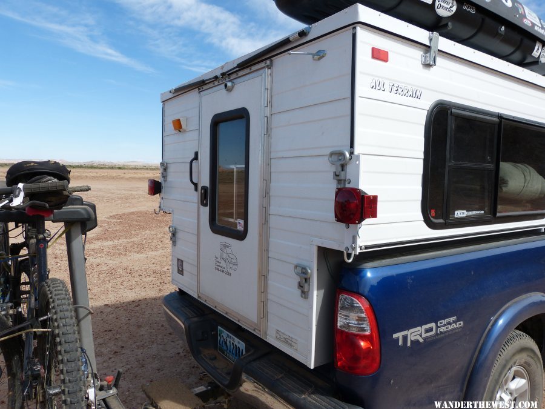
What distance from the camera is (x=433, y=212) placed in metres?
2.41

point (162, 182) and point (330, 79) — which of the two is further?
point (162, 182)

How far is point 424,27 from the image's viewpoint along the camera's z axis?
2699 mm

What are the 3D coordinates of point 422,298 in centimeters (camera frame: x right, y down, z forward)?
(80, 50, 216)

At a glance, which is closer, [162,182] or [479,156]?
[479,156]

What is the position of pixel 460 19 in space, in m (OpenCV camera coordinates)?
(1.29, -1.27, 2.76)

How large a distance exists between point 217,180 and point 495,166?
2.02 metres

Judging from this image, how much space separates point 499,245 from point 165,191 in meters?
3.03

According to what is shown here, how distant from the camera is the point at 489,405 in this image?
2555 mm

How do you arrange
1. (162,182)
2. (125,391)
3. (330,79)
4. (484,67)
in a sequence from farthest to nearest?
(162,182) → (125,391) → (484,67) → (330,79)

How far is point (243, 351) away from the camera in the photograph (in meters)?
2.81

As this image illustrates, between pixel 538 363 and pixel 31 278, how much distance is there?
11.9 ft

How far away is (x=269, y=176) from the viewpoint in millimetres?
2592

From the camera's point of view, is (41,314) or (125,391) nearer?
(41,314)

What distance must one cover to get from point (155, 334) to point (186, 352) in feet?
2.08

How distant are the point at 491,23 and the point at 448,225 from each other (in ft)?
5.36

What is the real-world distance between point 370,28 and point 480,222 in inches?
59.2

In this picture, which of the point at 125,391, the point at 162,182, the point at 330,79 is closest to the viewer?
the point at 330,79

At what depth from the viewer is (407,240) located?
7.46ft

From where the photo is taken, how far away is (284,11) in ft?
8.97

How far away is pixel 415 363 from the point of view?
2.16 meters

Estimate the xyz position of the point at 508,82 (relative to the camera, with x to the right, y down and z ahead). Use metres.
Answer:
(1.65, -0.85, 2.83)

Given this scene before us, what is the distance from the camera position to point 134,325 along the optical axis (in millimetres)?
4973
